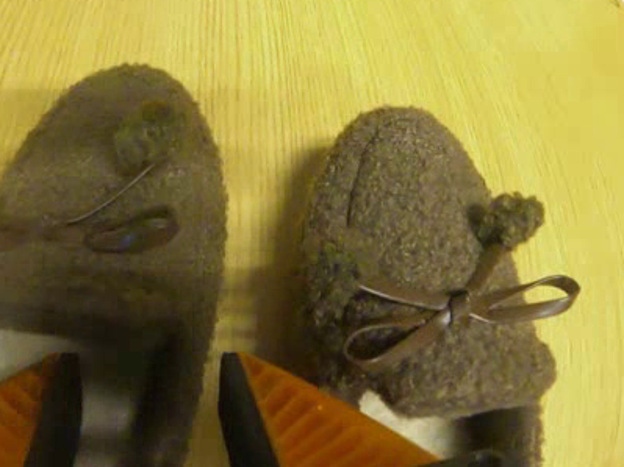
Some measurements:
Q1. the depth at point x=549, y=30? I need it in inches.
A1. About 13.4 in

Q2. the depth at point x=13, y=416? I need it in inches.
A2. About 4.0 in

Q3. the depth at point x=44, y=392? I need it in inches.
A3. About 4.4 in

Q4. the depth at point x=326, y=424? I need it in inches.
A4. About 4.6 in

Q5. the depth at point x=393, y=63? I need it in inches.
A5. About 11.1 in

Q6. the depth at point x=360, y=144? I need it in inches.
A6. About 7.4 in

